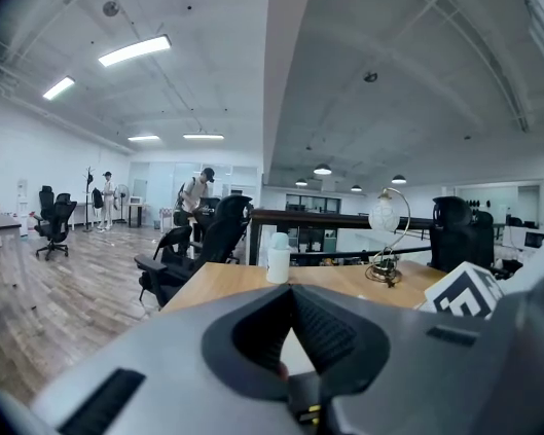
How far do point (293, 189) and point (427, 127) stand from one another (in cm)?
536.2

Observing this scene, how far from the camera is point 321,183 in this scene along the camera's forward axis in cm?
660.8

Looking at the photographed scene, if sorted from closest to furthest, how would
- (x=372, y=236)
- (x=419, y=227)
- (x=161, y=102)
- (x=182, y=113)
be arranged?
(x=419, y=227), (x=161, y=102), (x=182, y=113), (x=372, y=236)

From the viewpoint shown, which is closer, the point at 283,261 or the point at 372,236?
the point at 283,261

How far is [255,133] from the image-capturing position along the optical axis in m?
4.725

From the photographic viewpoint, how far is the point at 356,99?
2401mm

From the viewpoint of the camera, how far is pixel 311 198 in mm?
6486

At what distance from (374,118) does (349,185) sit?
3.739m

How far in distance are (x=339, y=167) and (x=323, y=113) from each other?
335.0 cm

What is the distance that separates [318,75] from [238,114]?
255.9cm

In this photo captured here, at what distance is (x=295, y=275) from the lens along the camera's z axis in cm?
63.9

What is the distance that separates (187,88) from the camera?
106.73 inches

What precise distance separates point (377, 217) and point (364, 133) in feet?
14.231

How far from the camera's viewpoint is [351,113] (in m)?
2.893

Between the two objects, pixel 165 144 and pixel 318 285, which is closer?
pixel 318 285

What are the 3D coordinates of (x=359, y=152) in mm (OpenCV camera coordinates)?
(3041, -2283, 4641)

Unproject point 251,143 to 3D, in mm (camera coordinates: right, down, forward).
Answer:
(-748, -2535, 5006)

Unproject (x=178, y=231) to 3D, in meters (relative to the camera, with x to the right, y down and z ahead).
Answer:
(-0.862, 0.138, 1.344)

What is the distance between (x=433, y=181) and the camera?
12.071 ft

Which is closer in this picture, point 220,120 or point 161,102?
point 161,102

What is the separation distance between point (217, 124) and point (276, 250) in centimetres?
513.9

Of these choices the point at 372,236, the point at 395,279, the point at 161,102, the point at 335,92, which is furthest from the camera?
the point at 372,236

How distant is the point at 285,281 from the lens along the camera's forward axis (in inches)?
22.28
